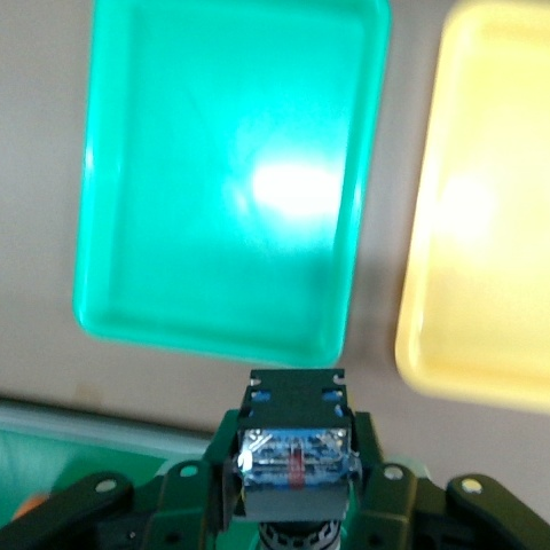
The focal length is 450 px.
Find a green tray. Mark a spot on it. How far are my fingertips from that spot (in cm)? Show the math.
Where the fingertips would meet: pixel (302, 438), depth ~ 16.4 cm
Green tray: pixel (230, 119), depth ~ 40.4 cm
Ahead = object depth - fingertip depth = 40.4 - 16.4 = 24.0 cm
Right of the fingertips ~ -8.2 cm
Down from the fingertips ~ -20.4 cm
Total distance = sqrt(ahead**2 + right**2 + down**2) = sqrt(24.0**2 + (-8.2)**2 + (-20.4)**2) = 32.5 cm
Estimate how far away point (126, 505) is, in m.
0.11
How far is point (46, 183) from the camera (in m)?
0.42
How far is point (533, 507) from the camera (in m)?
0.43
